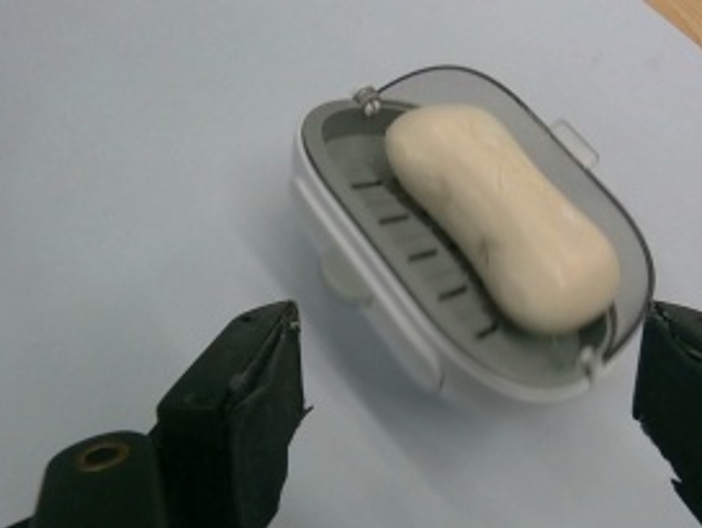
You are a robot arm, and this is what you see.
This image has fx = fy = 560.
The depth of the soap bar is 16 cm.
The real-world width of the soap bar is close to 3 cm.
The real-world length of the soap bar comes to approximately 9 cm.
